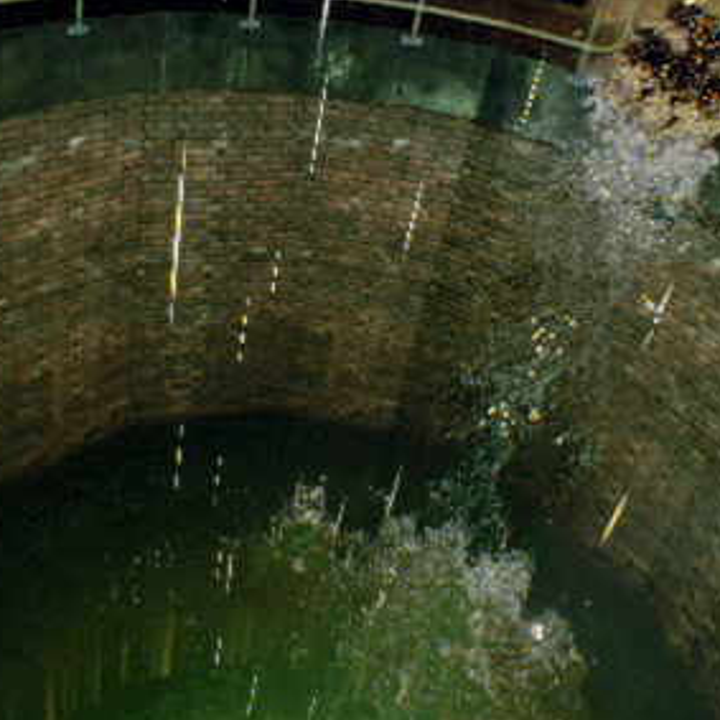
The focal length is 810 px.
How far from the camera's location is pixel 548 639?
34.5 feet

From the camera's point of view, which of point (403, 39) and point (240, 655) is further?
point (240, 655)

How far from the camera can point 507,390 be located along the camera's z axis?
362 inches

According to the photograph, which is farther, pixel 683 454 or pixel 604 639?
pixel 604 639

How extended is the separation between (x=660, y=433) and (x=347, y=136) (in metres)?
4.11

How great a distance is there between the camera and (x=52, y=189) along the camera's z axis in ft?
22.3

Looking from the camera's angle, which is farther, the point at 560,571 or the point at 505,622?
the point at 505,622

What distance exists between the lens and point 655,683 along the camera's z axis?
918 centimetres

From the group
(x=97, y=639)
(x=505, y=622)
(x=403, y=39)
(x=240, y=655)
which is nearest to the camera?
(x=403, y=39)

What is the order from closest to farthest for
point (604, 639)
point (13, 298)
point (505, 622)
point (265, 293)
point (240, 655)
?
1. point (13, 298)
2. point (265, 293)
3. point (604, 639)
4. point (505, 622)
5. point (240, 655)

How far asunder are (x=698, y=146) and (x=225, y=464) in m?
6.66

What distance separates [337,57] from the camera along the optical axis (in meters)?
6.80

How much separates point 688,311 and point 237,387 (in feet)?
16.4

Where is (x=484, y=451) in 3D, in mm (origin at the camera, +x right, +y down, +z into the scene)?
(1403, 932, 9842)

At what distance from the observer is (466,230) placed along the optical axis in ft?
27.1

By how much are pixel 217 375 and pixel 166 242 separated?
201 centimetres

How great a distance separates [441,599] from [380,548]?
39.3 inches

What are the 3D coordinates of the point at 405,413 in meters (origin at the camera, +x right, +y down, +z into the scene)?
(0.52, 0.53, 10.03)

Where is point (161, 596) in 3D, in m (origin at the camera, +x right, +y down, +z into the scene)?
(-2.75, 3.07, 12.02)

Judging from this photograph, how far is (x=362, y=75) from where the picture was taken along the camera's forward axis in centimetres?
694

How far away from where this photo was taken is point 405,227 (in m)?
8.35

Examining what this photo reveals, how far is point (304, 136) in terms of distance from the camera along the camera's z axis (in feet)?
25.2

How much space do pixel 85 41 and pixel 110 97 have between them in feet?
2.66
